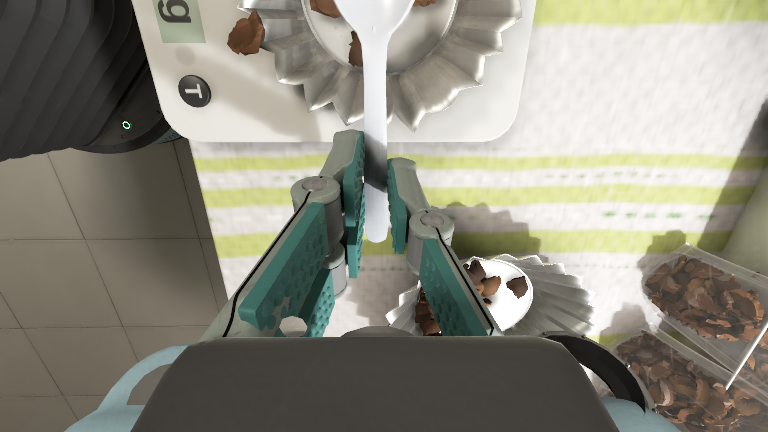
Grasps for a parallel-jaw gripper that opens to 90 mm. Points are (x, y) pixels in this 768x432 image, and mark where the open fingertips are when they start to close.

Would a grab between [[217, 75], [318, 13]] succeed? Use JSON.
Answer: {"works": true}

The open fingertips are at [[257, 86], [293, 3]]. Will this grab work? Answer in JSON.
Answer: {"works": false, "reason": "blocked"}

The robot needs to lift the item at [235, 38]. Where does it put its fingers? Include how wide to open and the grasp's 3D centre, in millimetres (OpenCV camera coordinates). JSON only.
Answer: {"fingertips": [[212, 62], [319, 20]], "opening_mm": 60, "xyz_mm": [-61, -89, 152]}

